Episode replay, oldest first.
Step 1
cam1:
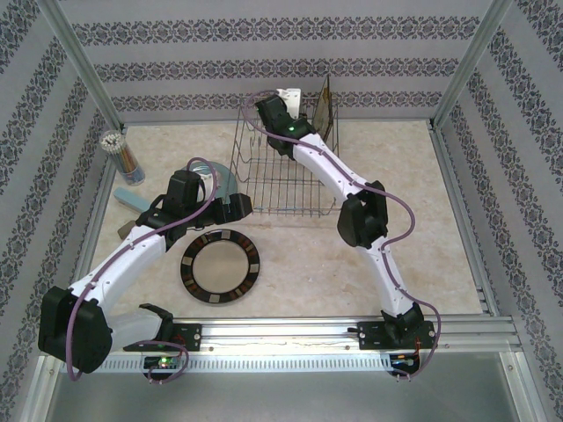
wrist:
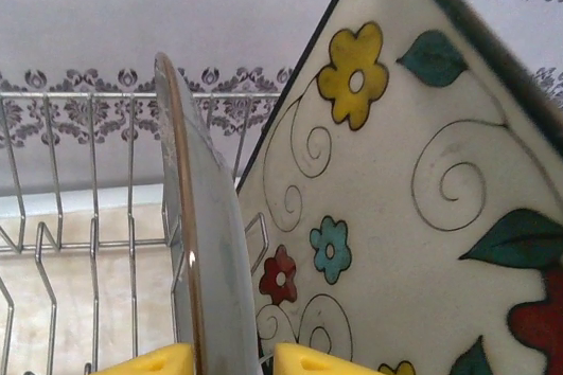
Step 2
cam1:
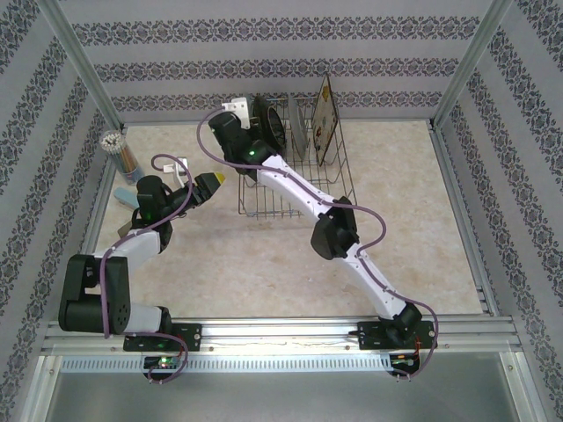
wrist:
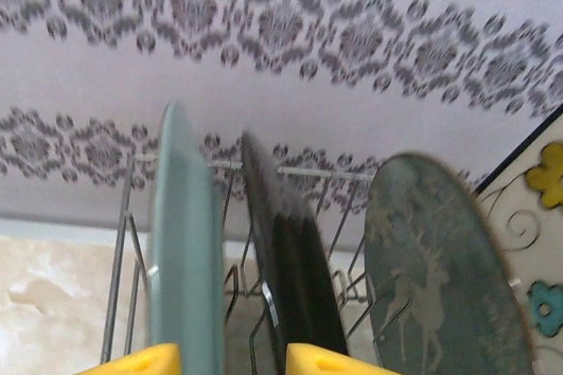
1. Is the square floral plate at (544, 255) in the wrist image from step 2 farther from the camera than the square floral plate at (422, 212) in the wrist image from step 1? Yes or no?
Yes
